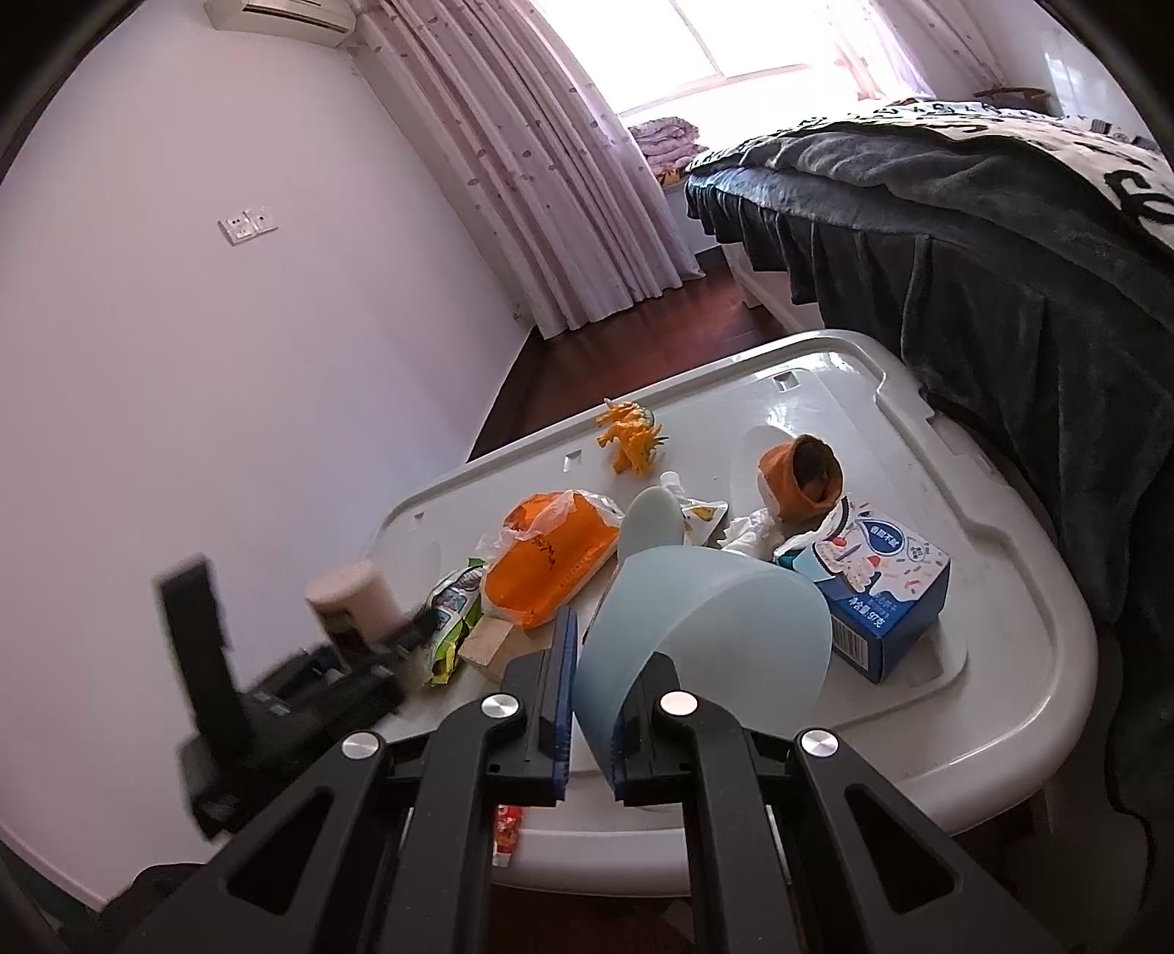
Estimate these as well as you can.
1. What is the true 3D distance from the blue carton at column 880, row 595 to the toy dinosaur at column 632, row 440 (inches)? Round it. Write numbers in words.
Ten inches.
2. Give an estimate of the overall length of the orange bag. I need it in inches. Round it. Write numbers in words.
Four inches.
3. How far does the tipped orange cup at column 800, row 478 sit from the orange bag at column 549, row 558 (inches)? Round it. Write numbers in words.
Seven inches.
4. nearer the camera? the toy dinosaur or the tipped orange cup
The tipped orange cup.
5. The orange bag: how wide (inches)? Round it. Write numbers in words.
Three inches.
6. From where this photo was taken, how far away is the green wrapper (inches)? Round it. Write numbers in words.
Thirteen inches.
